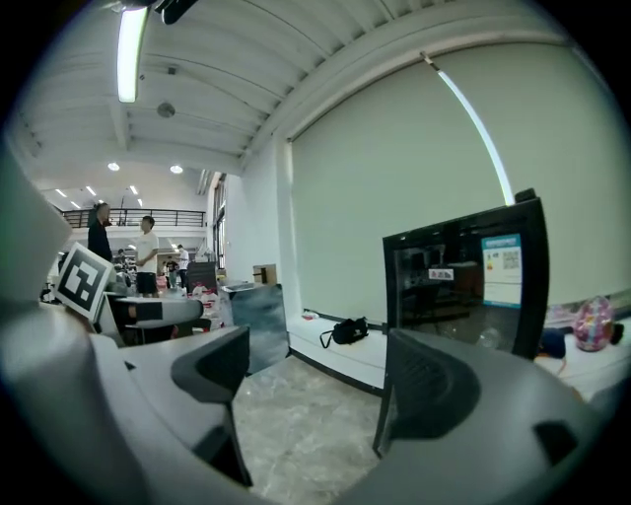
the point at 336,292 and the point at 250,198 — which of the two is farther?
the point at 250,198

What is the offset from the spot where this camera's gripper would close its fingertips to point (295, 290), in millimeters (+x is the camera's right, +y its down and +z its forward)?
(-231, 331, 1468)

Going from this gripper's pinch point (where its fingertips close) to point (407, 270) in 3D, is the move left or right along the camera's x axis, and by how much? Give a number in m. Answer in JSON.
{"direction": "right", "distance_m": 0.240}

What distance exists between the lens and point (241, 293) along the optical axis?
1.16 meters

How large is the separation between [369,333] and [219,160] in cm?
316.6

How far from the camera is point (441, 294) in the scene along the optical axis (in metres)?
0.26

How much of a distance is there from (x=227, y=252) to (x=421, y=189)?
10.986 ft

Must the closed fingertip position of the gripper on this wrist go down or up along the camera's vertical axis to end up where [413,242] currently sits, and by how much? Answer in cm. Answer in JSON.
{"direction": "up", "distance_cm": 8.4}

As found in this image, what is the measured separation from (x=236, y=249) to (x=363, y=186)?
7.656ft

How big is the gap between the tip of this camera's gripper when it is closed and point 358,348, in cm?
103.4

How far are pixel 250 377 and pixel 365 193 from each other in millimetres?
1860

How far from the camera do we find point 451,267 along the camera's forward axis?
23.5 centimetres

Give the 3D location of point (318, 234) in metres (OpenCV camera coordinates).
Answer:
(0.015, -0.197, 1.406)

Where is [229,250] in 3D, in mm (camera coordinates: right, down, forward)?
(-1797, -101, 2780)

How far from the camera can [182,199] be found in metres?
5.13

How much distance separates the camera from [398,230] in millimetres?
914

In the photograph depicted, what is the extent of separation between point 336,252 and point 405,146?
3.188 feet

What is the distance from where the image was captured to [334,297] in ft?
4.32

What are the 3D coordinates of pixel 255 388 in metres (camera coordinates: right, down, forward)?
(-0.510, 1.106, 0.937)

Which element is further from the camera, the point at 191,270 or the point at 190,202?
the point at 190,202

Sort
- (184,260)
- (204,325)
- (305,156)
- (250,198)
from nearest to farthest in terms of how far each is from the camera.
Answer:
(204,325) → (305,156) → (250,198) → (184,260)

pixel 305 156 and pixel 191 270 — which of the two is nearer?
pixel 305 156

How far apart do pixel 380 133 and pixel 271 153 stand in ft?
4.24

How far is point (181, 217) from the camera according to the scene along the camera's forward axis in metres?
5.17

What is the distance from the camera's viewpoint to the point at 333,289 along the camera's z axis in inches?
51.98

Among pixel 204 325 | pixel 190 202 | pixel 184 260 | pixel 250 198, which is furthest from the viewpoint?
pixel 190 202

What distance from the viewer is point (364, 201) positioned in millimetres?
1069
